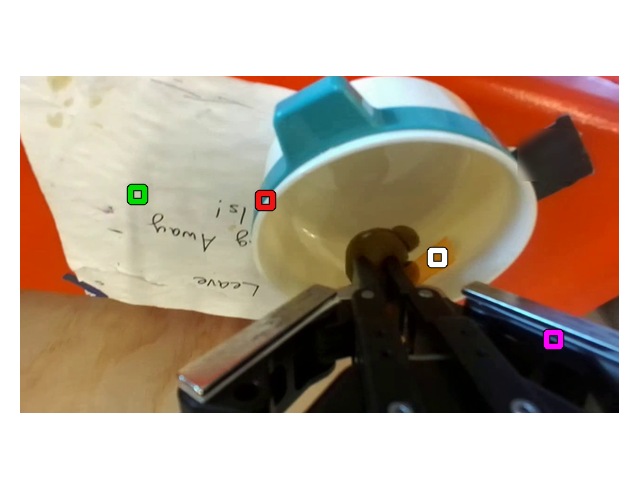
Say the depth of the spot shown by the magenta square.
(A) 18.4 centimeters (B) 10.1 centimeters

B

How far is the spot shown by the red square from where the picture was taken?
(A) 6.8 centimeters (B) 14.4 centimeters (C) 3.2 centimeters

B

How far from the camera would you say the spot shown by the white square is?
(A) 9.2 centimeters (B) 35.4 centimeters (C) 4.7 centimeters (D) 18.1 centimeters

D

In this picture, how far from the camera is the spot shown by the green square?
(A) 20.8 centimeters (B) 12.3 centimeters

A

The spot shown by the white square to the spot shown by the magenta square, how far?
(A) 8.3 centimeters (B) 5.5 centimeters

A

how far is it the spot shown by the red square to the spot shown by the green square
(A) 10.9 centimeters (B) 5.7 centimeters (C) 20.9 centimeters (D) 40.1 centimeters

A

